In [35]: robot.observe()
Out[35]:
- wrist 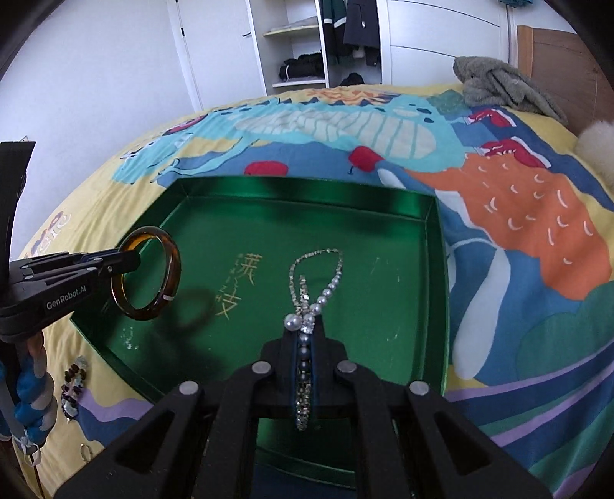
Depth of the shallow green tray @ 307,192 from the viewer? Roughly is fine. ~23 centimetres
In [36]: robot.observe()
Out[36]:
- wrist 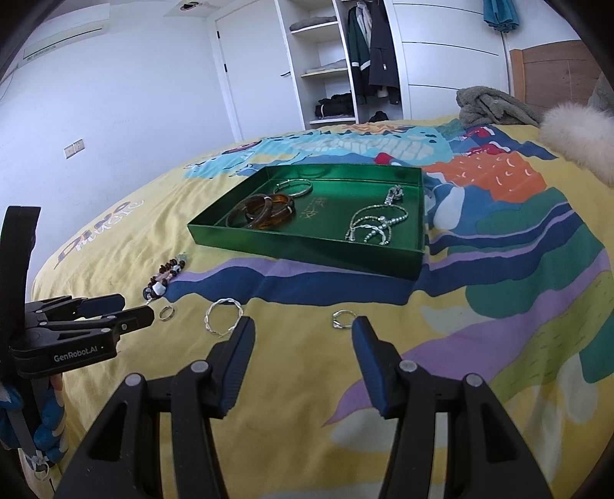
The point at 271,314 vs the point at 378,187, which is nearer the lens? the point at 271,314
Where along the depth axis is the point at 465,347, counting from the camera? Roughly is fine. ~13 centimetres
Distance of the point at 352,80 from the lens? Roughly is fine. ~121 centimetres
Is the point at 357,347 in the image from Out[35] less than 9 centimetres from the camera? no
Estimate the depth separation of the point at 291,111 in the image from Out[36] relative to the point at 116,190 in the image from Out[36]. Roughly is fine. ~60 centimetres
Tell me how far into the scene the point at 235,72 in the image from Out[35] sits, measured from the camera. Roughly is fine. ~155 centimetres
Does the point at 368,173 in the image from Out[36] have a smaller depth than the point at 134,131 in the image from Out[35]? yes
